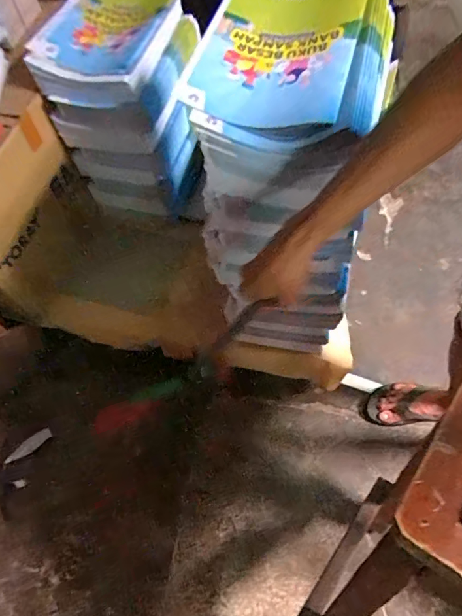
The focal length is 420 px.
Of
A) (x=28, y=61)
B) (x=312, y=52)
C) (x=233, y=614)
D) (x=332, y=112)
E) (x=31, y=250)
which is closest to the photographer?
(x=332, y=112)

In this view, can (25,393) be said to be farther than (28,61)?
Yes

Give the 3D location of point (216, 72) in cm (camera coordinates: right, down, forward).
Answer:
(-2.1, -33.3, 64.3)

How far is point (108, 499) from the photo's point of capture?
0.988 meters

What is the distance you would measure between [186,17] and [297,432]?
106.8 cm

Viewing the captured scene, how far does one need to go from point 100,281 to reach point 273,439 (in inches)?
25.69

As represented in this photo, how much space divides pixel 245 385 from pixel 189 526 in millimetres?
376

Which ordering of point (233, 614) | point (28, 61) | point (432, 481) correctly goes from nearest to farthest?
point (432, 481), point (233, 614), point (28, 61)

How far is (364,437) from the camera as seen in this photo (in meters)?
1.052

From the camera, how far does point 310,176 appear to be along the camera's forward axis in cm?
58.9

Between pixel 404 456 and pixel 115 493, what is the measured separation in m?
0.726

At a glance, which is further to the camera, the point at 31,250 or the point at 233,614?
the point at 31,250

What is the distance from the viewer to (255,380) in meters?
1.092

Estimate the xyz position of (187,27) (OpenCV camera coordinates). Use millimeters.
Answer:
(-107, -672, 1099)

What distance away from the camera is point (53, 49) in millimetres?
982

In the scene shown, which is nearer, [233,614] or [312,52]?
[312,52]

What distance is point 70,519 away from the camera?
3.195ft

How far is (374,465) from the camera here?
39.82 inches

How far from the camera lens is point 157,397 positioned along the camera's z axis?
106.3 cm

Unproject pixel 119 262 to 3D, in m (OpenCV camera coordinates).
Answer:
(-0.324, -0.123, 1.228)

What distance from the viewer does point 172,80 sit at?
3.331 ft

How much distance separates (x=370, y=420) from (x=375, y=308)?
336mm

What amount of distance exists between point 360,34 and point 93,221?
805mm
